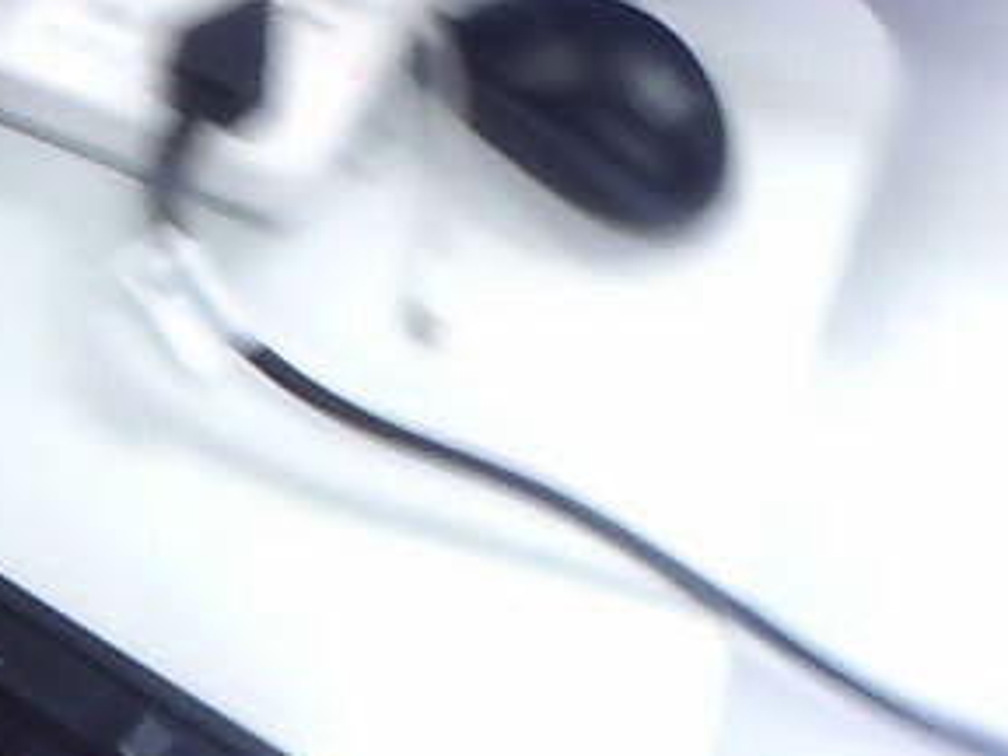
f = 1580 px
Side to side, the width of the mouse is about 6.3 cm.
The estimated depth of the mouse from the camera is 47.2 cm.
Based on the photo, the length of the mouse is estimated at 10.1 cm.
